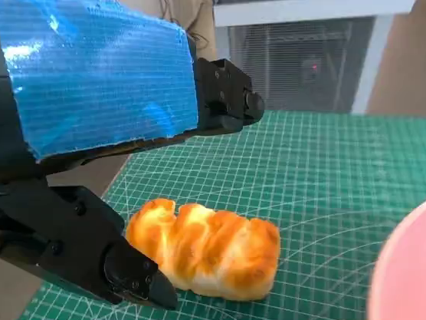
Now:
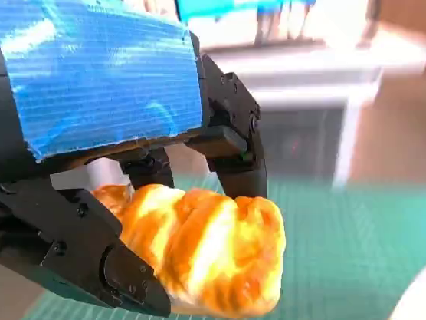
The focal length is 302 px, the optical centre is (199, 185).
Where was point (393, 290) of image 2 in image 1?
[401, 214]
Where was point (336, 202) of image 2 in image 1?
[356, 131]
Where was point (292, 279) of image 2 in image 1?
[308, 205]
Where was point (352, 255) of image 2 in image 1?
[367, 183]
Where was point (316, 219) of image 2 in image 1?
[335, 148]
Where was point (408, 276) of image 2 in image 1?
[418, 202]
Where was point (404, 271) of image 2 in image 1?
[415, 197]
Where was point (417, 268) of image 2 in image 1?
out of view
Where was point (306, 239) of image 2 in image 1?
[323, 168]
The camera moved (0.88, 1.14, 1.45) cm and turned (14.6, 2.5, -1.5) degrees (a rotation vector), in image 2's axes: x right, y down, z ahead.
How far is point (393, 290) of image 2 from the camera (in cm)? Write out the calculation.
In image 1: (401, 214)
Lens distortion: small
With the camera's turn undone = (401, 214) rotated by (-14.6, -2.5, 1.5) degrees = (392, 299)
Disparity in y = 299 - 290 = 9 px, too small to triangulate
Depth by eye: about 22.5 cm
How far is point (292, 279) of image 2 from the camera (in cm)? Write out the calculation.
In image 1: (308, 205)
Lens distortion: small
With the camera's turn undone = (308, 205) rotated by (-14.6, -2.5, 1.5) degrees = (297, 287)
Disparity in y = 287 - 279 = 8 px, too small to triangulate
Depth by eye: about 24.2 cm
